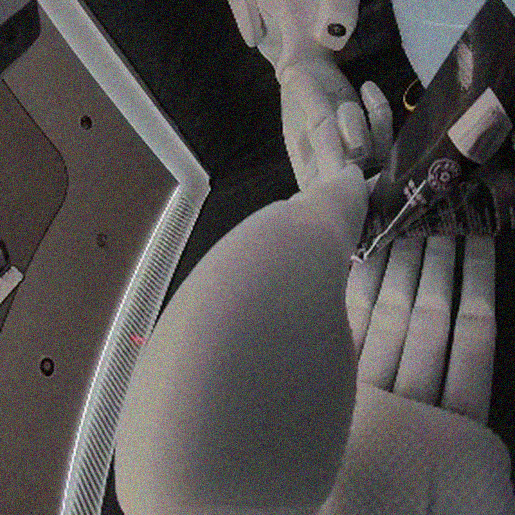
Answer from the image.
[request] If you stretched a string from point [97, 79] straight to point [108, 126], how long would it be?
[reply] roughly 0.25 meters
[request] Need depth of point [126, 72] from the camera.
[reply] Roughly 1.26 meters.
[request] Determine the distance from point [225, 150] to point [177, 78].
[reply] About 0.49 meters, straight-line.
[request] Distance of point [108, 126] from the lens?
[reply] Roughly 1.22 meters from the viewpoint.
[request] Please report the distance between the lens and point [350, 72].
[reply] Around 1.02 meters.
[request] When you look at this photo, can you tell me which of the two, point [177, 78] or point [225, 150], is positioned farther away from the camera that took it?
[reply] Point [225, 150], by depth.
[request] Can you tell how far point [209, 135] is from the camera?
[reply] 1.52 meters or so.
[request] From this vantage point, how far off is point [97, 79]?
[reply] Around 1.15 meters.
